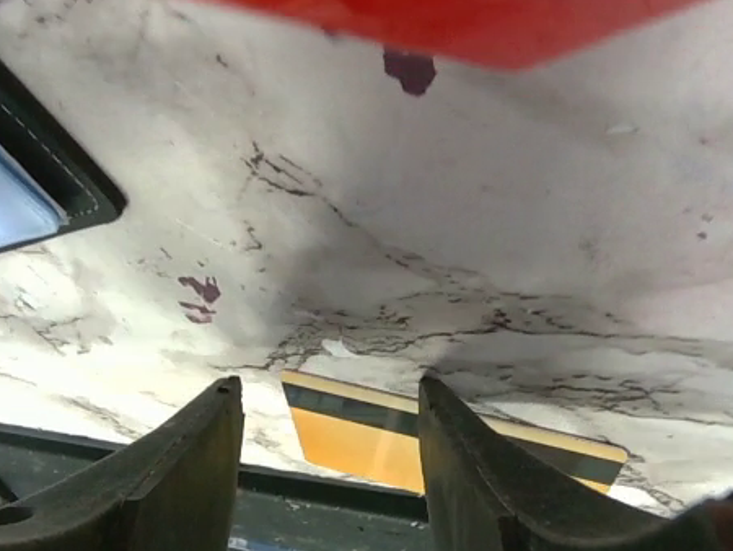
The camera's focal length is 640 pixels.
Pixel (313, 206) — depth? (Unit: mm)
Approximately 114 mm
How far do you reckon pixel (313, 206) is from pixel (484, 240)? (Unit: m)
Approximately 0.031 m
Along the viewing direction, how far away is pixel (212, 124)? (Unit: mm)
Approximately 107 mm
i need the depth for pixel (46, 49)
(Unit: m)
Approximately 0.105 m
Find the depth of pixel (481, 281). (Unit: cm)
Approximately 11.6 cm
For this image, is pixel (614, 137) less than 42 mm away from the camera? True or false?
False
